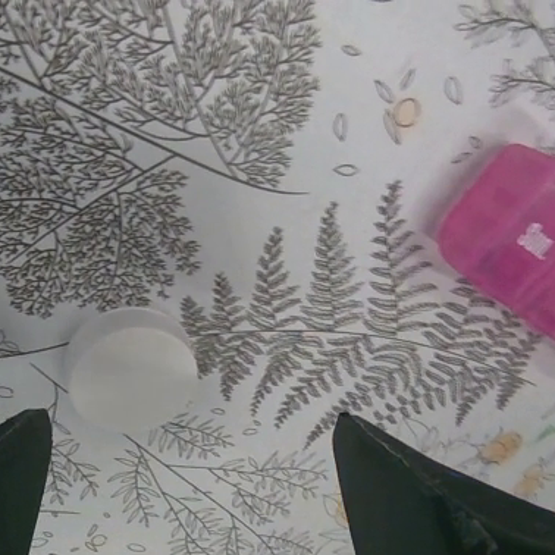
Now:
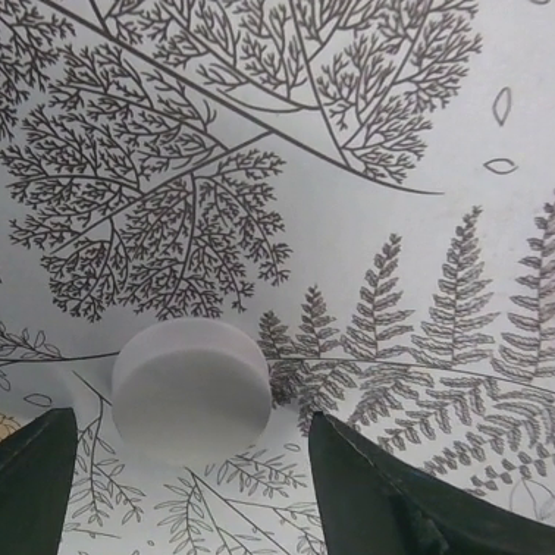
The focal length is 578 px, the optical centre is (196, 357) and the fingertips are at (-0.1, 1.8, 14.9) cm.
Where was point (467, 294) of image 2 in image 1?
[337, 269]
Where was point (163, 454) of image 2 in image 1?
[112, 430]
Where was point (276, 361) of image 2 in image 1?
[197, 338]
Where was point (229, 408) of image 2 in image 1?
[164, 383]
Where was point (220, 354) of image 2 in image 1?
[152, 336]
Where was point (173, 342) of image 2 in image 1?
[113, 330]
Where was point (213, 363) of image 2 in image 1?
[147, 344]
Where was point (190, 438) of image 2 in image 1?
[134, 413]
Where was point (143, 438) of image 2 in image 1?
[94, 417]
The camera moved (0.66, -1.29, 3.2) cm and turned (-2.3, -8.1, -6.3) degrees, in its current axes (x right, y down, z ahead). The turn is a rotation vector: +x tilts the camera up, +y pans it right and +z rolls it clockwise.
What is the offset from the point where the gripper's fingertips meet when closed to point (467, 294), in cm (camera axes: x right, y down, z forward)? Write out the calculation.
Match in image 1: (337, 269)
Lens distortion: small
With the camera's turn undone = (337, 269) rotated by (2.3, 8.1, 6.3) degrees = (439, 262)
Parallax in y = 262 − 294 = -32 px
Pixels from centre = 262 − 357 = -95 px
Depth = (focal length × move down − pixels from centre × move ahead) ÷ parallax = (578 × (-1.29) − (-95) × 3.2) ÷ (-32) = (-745.62 − (-304)) ÷ (-32) = -441.62 ÷ (-32) = 13.8 cm
Right of the camera = (x − centre x) × depth ÷ focal length = (467 − 196) × 13.8 ÷ 578 = 6.5 cm
Down from the camera = (y − centre y) × depth ÷ focal length = (294 − 357) × 13.8 ÷ 578 = -1.5 cm
From the fingertips = (right, down, depth) − fingertips = (6.5, -1.5, 13.8) − (-0.1, 1.8, 14.9) = (6.6, -3.3, -1.1) cm
Between the fingers? no
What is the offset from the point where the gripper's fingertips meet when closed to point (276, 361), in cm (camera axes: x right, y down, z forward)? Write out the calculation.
Match in image 1: (197, 338)
Lens distortion: small
With the camera's turn undone = (197, 338) rotated by (2.3, 8.1, 6.3) degrees = (283, 319)
Parallax in y = 319 − 361 = -42 px
Pixels from centre = 319 − 357 = -38 px
Depth = (focal length × move down − pixels from centre × move ahead) ÷ parallax = (578 × (-1.29) − (-38) × 3.2) ÷ (-42) = (-745.62 − (-121.6)) ÷ (-42) = -624.02 ÷ (-42) = 14.9 cm
Right of the camera = (x − centre x) × depth ÷ focal length = (276 − 196) × 14.9 ÷ 578 = 2.1 cm
Down from the camera = (y − centre y) × depth ÷ focal length = (361 − 357) × 14.9 ÷ 578 = 0.1 cm
From the fingertips = (right, down, depth) − fingertips = (2.1, 0.1, 14.9) − (-0.1, 1.8, 14.9) = (2.2, -1.7, 0.0) cm
Between the fingers? maybe
